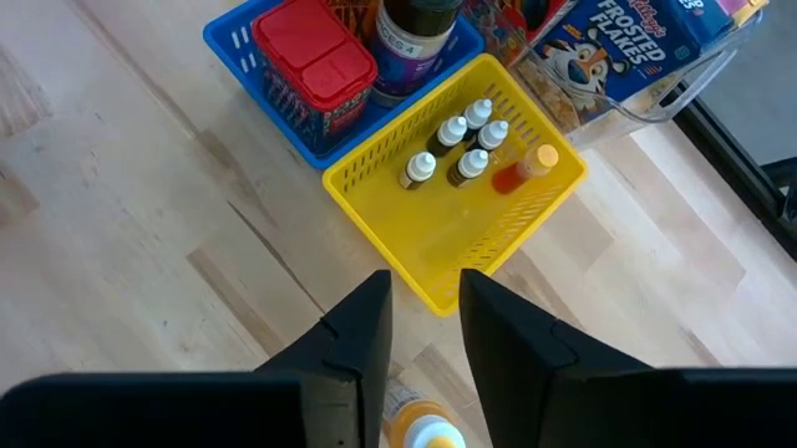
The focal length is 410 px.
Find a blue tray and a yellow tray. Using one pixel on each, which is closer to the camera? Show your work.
Blue tray: pixel (228, 31), depth ≈ 25.0 cm
Yellow tray: pixel (441, 229), depth ≈ 30.9 cm
Comparison: 25.0 < 30.9
Closer to the camera: blue tray
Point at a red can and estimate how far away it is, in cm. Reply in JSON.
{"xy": [319, 66], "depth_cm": 22.3}
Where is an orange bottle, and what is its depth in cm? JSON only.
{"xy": [416, 421], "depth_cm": 19.8}
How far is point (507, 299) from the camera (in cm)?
8.5
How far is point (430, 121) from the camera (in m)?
0.31
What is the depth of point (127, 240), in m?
0.26
